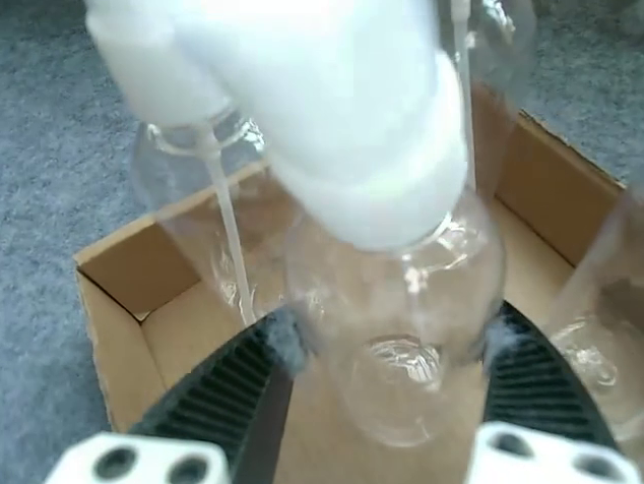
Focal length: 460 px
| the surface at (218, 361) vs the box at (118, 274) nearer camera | surface at (218, 361) |
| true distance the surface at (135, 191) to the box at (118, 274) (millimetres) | 73 |
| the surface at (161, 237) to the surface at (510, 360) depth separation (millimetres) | 64 |
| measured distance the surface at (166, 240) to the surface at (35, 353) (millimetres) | 77 |
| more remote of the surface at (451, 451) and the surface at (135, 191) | surface at (135, 191) |
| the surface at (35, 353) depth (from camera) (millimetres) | 183 |
